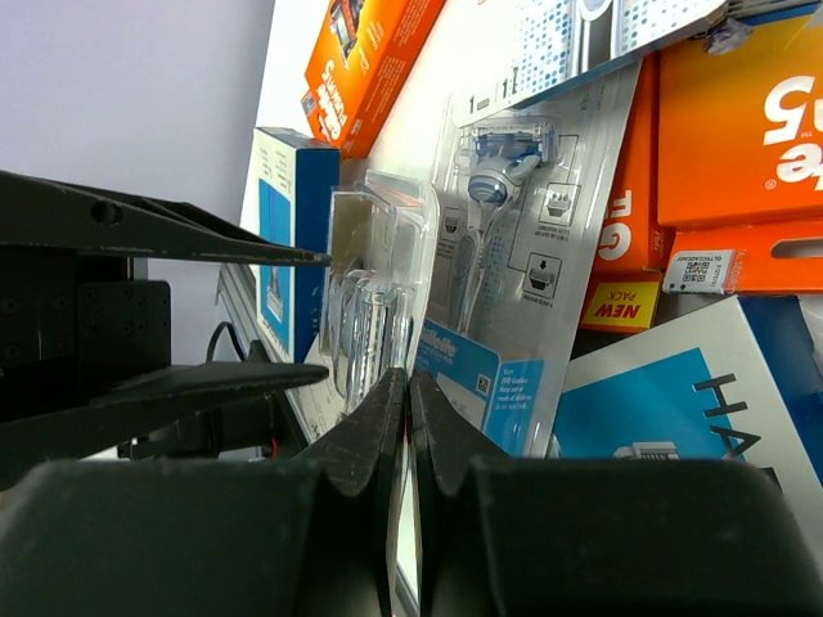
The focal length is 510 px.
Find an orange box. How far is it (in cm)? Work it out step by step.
Position in the image: (741, 109)
Opposite edges: (740, 45), (740, 224)
Apparent span = 224 - 45 = 179 px
True span: about 5.2 cm
Distance = focal length * true span / apparent span = 510 * 5.2 / 179 = 14.8 cm
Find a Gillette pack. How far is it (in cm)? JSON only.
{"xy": [296, 166], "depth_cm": 35.6}
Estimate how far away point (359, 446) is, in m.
0.086
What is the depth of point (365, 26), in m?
0.334
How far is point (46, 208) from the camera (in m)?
0.152
